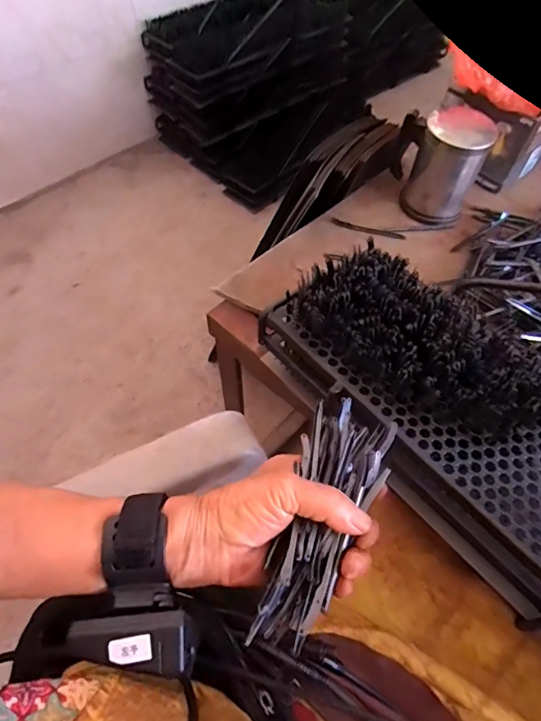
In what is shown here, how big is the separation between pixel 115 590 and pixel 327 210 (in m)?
0.500

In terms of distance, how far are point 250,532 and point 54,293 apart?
112.0 cm

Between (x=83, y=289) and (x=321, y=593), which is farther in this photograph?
(x=83, y=289)

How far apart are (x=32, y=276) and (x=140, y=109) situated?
66.0 cm

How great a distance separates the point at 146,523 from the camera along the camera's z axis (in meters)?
0.259

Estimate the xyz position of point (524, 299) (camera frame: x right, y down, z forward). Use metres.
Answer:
(0.268, -0.064, 0.485)

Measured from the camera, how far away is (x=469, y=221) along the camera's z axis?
23.51 inches

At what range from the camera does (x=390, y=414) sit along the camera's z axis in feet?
1.147

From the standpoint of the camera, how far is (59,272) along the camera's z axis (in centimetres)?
123.2

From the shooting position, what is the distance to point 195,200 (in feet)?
4.552

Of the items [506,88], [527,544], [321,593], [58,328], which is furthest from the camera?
[58,328]

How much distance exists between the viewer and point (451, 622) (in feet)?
1.244

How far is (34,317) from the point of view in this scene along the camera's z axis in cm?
116.5

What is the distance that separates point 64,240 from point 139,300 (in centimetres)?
29.8

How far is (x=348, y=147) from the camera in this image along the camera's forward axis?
23.45 inches

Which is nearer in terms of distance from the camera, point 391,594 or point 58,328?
point 391,594

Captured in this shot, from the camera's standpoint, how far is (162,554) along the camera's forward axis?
10.25 inches

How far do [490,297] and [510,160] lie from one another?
0.701 ft

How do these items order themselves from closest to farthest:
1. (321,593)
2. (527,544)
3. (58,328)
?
(321,593)
(527,544)
(58,328)

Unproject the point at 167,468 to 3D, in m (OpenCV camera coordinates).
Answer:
(-0.076, 0.080, 0.339)

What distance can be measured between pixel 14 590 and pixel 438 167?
1.900 feet

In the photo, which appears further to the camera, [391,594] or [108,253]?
[108,253]

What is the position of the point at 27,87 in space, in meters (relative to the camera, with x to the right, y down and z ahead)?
(-0.625, -0.701, 1.179)
